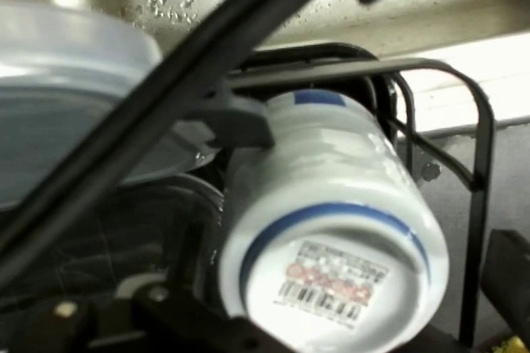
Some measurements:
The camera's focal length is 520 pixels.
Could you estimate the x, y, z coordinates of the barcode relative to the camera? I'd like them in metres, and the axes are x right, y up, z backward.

[0.018, -0.032, -0.157]

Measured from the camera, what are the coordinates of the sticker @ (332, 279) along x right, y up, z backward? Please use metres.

[0.024, -0.026, -0.155]

